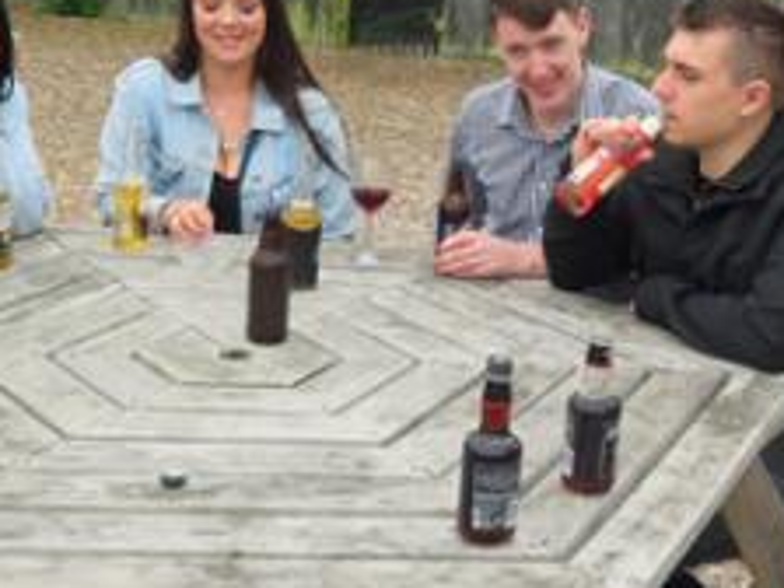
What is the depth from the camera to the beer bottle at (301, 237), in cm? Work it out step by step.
Edges: (298, 195), (309, 290)
Actual size parallel to the image plane ≈ 21.5 cm
Size in pixels = sqrt((309 - 298)^2 + (290 - 195)^2) = 96 px
Focal length ≈ 1420 px
Distance = focal length * actual size / size in pixels = 1420 * 21.5 / 96 = 318.0 cm
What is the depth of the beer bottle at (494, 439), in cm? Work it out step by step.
Edges: (496, 355), (487, 547)
Actual size parallel to the image plane ≈ 27.1 cm
Size in pixels = sqrt((496 - 487)^2 + (547 - 355)^2) = 192 px
Distance = focal length * actual size / size in pixels = 1420 * 27.1 / 192 = 200.4 cm
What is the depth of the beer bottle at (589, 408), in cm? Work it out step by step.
Edges: (596, 339), (591, 496)
Actual size parallel to the image plane ≈ 24.2 cm
Size in pixels = sqrt((596 - 591)^2 + (496 - 339)^2) = 157 px
Distance = focal length * actual size / size in pixels = 1420 * 24.2 / 157 = 218.9 cm
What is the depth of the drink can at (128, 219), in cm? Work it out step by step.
Edges: (127, 178), (129, 251)
Actual size parallel to the image plane ≈ 17.7 cm
Size in pixels = sqrt((129 - 127)^2 + (251 - 178)^2) = 73 px
Distance = focal length * actual size / size in pixels = 1420 * 17.7 / 73 = 344.3 cm
